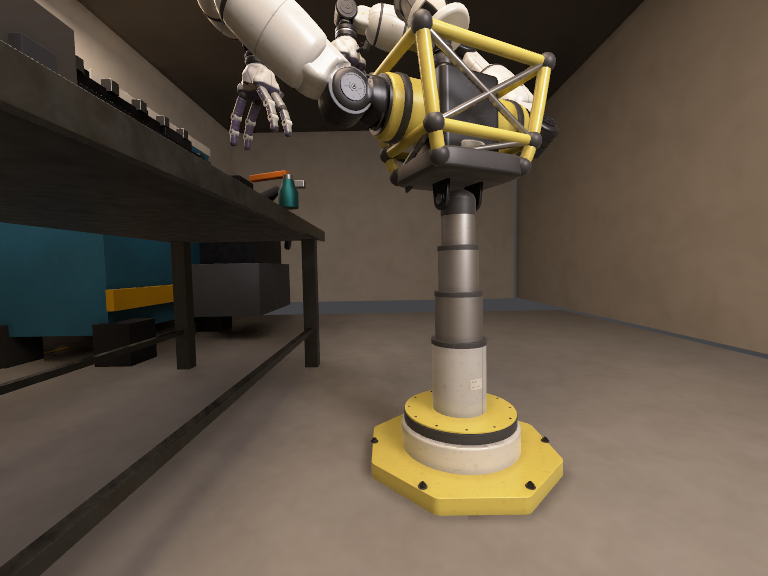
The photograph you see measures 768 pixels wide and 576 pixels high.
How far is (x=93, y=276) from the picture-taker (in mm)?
2297

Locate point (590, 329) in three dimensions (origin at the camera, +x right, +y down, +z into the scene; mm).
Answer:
(1936, 389, 3313)

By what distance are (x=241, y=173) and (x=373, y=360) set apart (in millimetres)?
5486

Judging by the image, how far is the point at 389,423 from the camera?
1.286 meters

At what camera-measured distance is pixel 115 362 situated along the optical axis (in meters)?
2.294

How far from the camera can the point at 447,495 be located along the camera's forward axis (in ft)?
2.873

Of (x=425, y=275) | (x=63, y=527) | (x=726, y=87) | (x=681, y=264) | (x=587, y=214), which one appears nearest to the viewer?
(x=63, y=527)

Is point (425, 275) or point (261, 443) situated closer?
point (261, 443)

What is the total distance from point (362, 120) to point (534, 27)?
12.710ft

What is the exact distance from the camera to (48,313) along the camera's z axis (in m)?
2.312

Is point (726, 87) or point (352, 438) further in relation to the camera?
point (726, 87)

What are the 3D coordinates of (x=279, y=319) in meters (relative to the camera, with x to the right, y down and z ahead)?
(-1.283, 0.387, 4.338)

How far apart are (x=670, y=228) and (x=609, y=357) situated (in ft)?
5.309

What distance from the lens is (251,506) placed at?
0.917m

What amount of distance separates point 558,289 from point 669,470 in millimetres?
4433

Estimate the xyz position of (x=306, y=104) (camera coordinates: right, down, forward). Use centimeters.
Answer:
(-117.4, -277.9, 535.1)

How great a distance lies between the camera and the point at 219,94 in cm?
500.0

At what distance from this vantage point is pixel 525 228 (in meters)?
6.271

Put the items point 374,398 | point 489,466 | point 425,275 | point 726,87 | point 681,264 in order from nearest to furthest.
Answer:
point 489,466, point 374,398, point 726,87, point 681,264, point 425,275

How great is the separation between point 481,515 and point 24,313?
9.823ft

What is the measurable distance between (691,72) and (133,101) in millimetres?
3889

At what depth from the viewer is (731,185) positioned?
254.1 centimetres

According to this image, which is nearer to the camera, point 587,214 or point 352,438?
point 352,438
